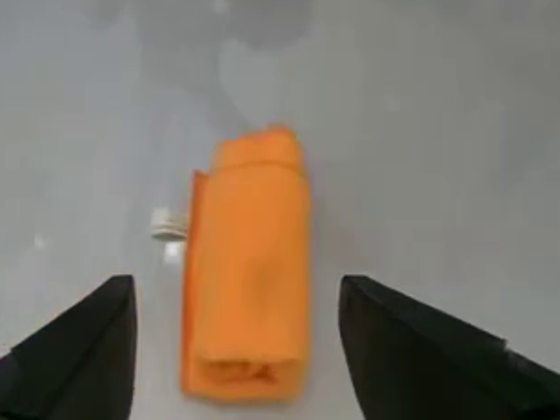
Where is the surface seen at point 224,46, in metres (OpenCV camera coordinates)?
(-0.048, -0.138, 0.496)

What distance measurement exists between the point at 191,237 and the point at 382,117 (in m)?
0.185

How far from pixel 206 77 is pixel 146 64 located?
2.06 inches

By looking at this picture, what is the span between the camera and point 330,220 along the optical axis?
407 millimetres

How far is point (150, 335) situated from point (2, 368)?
291mm

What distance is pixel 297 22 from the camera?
519 millimetres

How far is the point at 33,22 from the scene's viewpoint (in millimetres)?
496

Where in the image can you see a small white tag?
(171, 220)

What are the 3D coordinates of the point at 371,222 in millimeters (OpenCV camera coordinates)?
(59, 9, 409)

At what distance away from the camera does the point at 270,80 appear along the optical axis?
47.7 cm

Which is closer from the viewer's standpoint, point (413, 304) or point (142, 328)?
point (413, 304)

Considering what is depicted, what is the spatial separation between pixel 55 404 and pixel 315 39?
48.2 centimetres

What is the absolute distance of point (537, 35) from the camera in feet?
1.739

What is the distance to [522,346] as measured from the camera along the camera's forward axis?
36.9 cm

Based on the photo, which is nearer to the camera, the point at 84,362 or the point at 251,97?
the point at 84,362

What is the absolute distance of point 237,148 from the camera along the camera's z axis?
395 mm

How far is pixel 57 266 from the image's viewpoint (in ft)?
1.202

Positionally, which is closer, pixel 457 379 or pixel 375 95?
pixel 457 379
